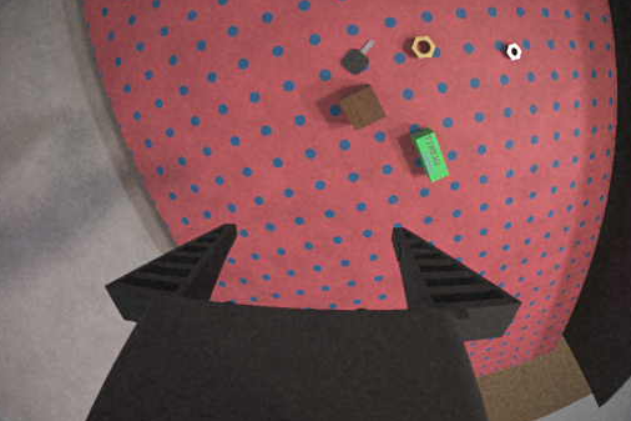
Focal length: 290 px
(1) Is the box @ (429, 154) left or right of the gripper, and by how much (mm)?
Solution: 123 millimeters right.
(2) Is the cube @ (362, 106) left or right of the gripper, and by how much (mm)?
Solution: 37 millimeters right.
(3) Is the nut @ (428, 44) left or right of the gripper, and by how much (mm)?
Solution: 116 millimeters right.
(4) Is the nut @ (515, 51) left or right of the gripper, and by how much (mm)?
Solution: 241 millimeters right.
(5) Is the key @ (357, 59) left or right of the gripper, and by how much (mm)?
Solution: 33 millimeters right.
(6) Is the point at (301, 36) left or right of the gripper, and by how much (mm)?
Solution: 33 millimeters left.
